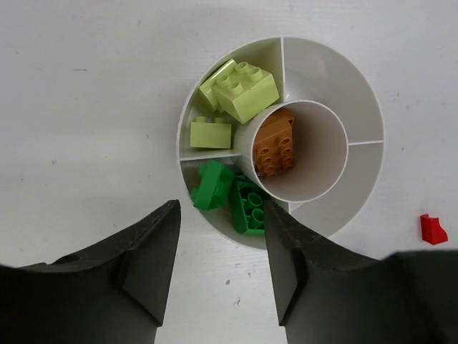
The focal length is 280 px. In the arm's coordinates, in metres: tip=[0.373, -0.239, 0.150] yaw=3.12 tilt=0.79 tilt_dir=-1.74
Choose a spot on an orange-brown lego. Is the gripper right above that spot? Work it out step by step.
Orange-brown lego: at (273, 150)
Where the gripper would land: (215, 196)
Gap right in the picture ≈ 0.045 m
Gap up in the picture ≈ 0.028 m
Picture right, in the arm's axes = (cos(yaw), sin(yaw)) = (cos(3.12), sin(3.12)) = (-1.000, 0.022)
Picture up, in the arm's axes = (-sin(yaw), cos(yaw)) = (-0.022, -1.000)
Move = gap right * picture right + gap up * picture up = 0.045 * (-1.000, 0.022) + 0.028 * (-0.022, -1.000) = (-0.046, -0.027) m
Goal = tip + move = (0.373, -0.239) + (-0.046, -0.027) = (0.327, -0.266) m
Length of the move = sqrt((-0.046)^2 + (-0.027)^2) = 0.053 m
Lined up (within 0.02 m)? 0.053 >= 0.02, so no
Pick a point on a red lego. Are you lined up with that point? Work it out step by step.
Red lego: at (433, 233)
Where the gripper would land: (215, 196)
Gap right in the picture ≈ 0.257 m
Gap up in the picture ≈ -0.067 m
Picture right, in the arm's axes = (cos(yaw), sin(yaw)) = (cos(3.12), sin(3.12)) = (-1.000, 0.022)
Picture up, in the arm's axes = (-sin(yaw), cos(yaw)) = (-0.022, -1.000)
Move = gap right * picture right + gap up * picture up = 0.257 * (-1.000, 0.022) + (-0.067) * (-0.022, -1.000) = (-0.256, 0.073) m
Goal = tip + move = (0.373, -0.239) + (-0.256, 0.073) = (0.117, -0.166) m
Length of the move = sqrt((-0.256)^2 + 0.073^2) = 0.266 m
Lined up (within 0.02 m)? 0.266 >= 0.02, so no
